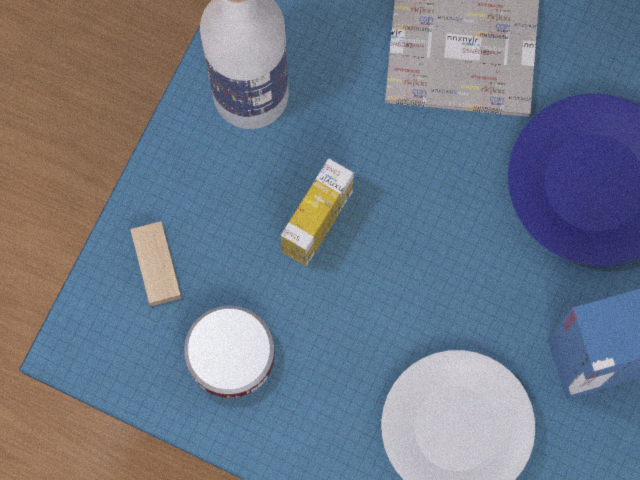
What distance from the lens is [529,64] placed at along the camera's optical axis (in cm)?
169.8

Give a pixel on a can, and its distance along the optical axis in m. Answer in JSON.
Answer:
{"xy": [229, 351], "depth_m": 1.607}

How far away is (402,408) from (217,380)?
7.01 inches

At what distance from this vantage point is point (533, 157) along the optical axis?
167.5 cm

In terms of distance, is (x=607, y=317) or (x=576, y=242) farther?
(x=576, y=242)

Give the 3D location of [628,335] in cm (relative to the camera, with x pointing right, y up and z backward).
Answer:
(26.7, -8.3, -147.3)

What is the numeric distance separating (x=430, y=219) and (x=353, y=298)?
0.110 meters

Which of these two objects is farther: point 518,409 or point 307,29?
point 307,29

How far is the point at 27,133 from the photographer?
2.413m

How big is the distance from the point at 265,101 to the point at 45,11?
92.4 centimetres

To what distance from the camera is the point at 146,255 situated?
1647 mm

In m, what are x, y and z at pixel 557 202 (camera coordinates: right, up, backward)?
(0.234, 0.037, -1.672)

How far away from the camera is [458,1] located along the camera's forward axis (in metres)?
1.714

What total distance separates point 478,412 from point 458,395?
25 mm

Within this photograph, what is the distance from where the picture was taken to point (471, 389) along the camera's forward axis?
1.629 metres

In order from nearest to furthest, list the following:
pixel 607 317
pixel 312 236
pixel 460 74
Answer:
pixel 607 317 → pixel 312 236 → pixel 460 74

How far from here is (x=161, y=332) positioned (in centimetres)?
164.7

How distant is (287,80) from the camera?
1.650 m
